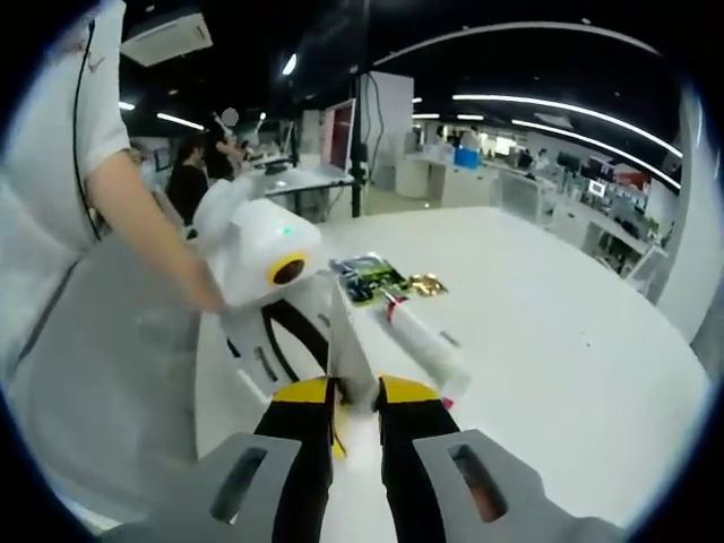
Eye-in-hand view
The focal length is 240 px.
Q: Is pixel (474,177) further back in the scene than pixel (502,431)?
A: yes
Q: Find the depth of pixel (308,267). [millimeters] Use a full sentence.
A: The distance between the lens and pixel (308,267) is 156 millimetres.
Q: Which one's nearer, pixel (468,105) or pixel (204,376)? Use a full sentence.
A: Between pixel (468,105) and pixel (204,376), the one closer to the camera is pixel (204,376).
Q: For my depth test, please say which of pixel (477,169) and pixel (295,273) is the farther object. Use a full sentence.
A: When pixel (477,169) and pixel (295,273) are compared by camera distance, the farther is pixel (477,169).
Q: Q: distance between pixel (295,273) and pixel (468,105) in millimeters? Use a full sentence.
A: The real-world distance between pixel (295,273) and pixel (468,105) is approximately 5618 millimetres.
